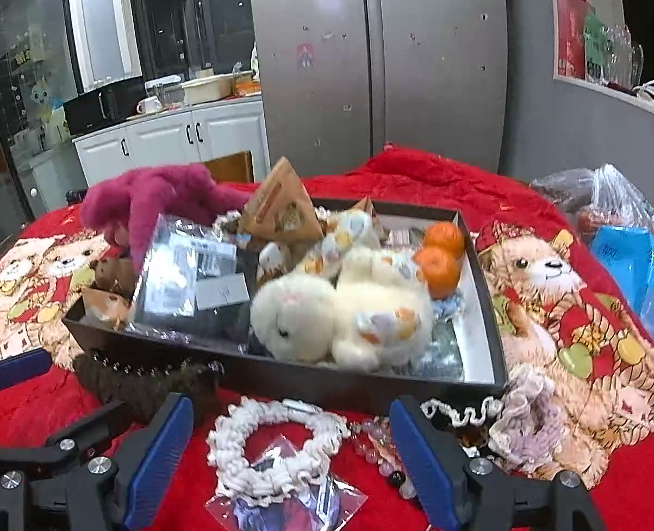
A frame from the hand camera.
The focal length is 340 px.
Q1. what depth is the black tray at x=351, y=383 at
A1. About 16.4 cm from the camera.

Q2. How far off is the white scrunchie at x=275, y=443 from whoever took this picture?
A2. 16.3 cm.

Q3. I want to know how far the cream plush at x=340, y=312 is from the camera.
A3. Maybe 17.6 cm.

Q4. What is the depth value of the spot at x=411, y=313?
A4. 16.3 cm, roughly.

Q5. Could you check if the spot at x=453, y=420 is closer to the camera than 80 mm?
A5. No

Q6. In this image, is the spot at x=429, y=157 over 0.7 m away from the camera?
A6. No

